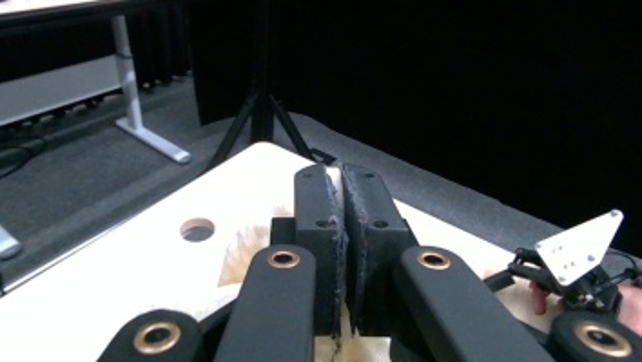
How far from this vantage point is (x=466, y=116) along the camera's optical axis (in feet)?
4.594

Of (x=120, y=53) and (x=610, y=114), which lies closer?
(x=610, y=114)

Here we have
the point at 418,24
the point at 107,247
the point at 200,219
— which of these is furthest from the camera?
the point at 418,24

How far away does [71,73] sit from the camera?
158.4 cm

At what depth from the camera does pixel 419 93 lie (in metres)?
1.460

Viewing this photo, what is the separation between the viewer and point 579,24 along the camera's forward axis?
110.0 cm

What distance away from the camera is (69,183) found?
1.575 metres

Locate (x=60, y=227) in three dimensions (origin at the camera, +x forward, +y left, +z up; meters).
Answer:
(1.390, 0.956, -0.170)

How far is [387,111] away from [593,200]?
0.747m

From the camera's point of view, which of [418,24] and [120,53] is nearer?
[418,24]

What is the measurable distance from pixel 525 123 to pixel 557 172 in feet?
0.629

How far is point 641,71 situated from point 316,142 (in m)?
1.257

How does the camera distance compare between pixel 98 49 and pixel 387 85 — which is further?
pixel 98 49

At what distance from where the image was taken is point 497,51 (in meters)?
1.246

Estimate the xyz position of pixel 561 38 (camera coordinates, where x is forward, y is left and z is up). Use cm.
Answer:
(113.8, -67.9, 40.4)

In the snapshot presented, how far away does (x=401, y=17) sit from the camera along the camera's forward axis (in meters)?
1.364

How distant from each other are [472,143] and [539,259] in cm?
102.4

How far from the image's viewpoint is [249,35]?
164.3 centimetres

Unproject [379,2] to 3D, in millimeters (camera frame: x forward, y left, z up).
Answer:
(1383, -206, 630)

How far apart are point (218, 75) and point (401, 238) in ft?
5.612

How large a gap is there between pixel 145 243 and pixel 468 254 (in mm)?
447

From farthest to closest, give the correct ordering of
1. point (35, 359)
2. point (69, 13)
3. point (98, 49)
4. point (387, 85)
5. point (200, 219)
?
point (98, 49)
point (387, 85)
point (69, 13)
point (200, 219)
point (35, 359)

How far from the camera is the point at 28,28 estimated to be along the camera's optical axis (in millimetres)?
954
